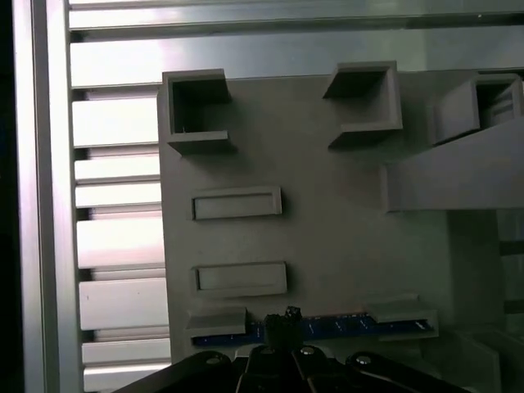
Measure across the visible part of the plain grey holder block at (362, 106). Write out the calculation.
Real span: about 5.0 cm
Edges: (358, 63), (367, 146)
Span in the image = sqrt((367 - 358)^2 + (146 - 63)^2) = 83 px
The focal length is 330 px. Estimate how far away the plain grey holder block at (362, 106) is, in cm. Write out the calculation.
Depth = focal length * real span / span in the image = 330 * 5.0 / 83 = 19.9 cm
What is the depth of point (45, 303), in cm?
20.7
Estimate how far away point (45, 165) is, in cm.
21.0
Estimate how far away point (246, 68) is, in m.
0.215
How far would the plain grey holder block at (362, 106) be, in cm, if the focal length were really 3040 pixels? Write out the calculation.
Depth = focal length * real span / span in the image = 3040 * 5.0 / 83 = 183.1 cm
